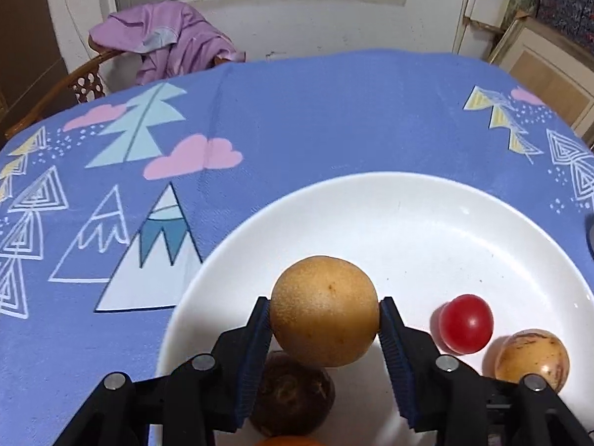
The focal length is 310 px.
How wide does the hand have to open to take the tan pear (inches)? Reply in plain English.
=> The tan pear has a width of 1.6 in.
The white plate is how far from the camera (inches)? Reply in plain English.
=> The photo places the white plate at a depth of 7.4 in.
